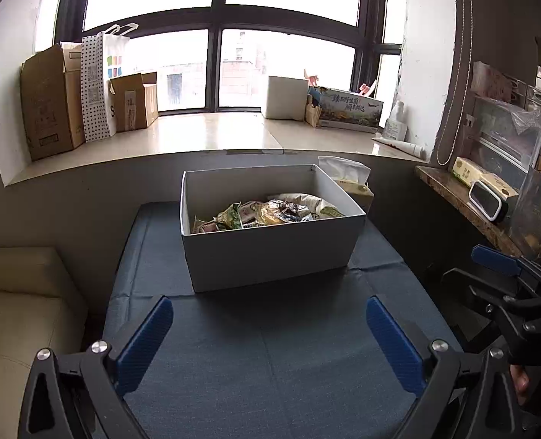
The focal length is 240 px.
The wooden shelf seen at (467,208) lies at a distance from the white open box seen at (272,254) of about 0.562 m.
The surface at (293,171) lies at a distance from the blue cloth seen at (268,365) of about 0.391 m.
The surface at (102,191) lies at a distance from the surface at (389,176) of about 0.847 m.
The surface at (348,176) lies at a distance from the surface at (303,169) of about 0.114 m.
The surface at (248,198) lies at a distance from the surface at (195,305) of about 0.262 m.
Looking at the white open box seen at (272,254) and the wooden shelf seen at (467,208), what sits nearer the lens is the white open box.
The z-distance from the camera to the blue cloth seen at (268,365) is 0.268 m.
